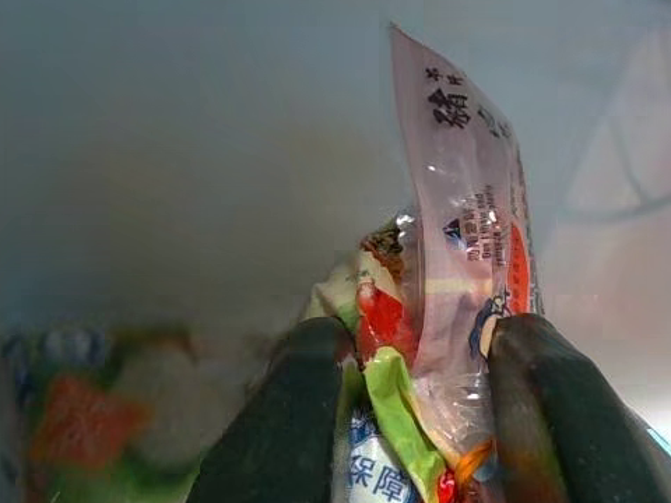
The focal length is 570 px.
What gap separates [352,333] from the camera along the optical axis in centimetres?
9.4

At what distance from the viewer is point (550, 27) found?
24.7cm

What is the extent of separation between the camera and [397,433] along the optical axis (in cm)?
8.8

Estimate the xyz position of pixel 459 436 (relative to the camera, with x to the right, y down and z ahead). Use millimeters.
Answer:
(20, 30, 89)

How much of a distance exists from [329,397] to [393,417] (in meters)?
0.02

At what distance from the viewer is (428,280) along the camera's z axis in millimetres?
95

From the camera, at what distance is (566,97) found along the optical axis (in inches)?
10.66

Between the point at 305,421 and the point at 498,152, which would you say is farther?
the point at 498,152

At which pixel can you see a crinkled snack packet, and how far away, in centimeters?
(457, 260), 9.6 centimeters

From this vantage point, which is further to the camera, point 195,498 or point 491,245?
point 491,245

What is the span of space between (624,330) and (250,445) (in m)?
0.35

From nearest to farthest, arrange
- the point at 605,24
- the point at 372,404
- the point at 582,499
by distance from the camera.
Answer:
the point at 582,499, the point at 372,404, the point at 605,24

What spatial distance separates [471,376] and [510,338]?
0.53 inches

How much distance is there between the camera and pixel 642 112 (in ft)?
0.97

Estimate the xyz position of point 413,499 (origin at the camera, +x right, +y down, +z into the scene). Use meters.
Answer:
(0.012, 0.038, 0.086)

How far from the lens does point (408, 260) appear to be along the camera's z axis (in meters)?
0.10

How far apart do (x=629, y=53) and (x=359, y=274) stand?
0.24 meters

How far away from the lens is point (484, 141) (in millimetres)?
100
